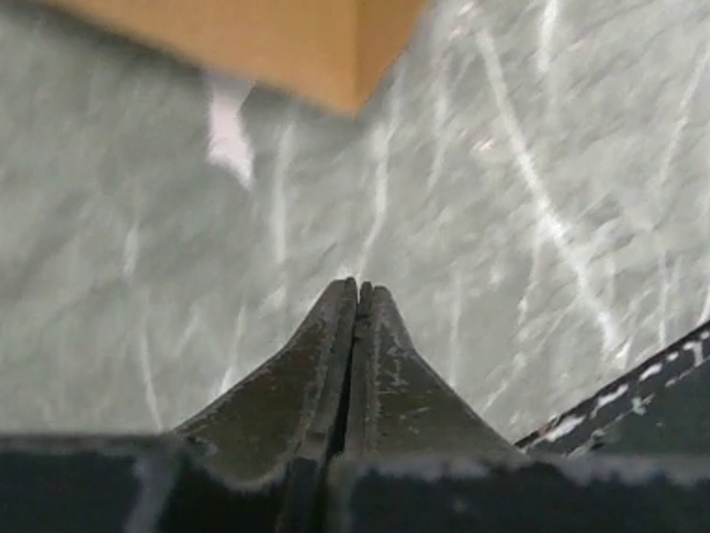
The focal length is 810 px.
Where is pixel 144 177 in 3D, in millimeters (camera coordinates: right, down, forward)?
(-48, -21, 186)

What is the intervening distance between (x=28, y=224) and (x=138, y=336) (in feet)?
0.116

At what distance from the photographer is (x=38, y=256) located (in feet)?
0.585

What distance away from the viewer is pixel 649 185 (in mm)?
259

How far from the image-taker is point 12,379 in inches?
7.07

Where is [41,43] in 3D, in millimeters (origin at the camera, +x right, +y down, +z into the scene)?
(-67, -48, 173)

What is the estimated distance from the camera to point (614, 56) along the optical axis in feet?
0.807

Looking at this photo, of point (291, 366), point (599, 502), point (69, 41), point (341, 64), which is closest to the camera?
point (599, 502)

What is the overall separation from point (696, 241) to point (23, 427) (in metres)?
0.215

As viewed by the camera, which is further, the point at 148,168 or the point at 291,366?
the point at 148,168

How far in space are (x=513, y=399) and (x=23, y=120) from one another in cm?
15.5

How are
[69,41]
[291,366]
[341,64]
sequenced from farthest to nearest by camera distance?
[341,64] > [69,41] > [291,366]

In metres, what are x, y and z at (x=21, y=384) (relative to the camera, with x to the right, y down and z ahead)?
(-0.072, 0.025, 0.180)

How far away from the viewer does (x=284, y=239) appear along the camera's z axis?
20.4 centimetres

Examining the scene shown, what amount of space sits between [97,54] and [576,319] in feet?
0.523

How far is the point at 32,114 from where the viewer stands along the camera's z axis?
174 millimetres

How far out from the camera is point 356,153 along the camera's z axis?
21.0 cm

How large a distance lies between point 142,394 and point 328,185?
6.8 centimetres

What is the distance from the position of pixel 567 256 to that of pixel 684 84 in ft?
0.246

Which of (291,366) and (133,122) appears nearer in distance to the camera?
(291,366)

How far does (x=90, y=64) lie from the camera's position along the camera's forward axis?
178 millimetres

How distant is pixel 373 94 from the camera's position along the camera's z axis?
210mm
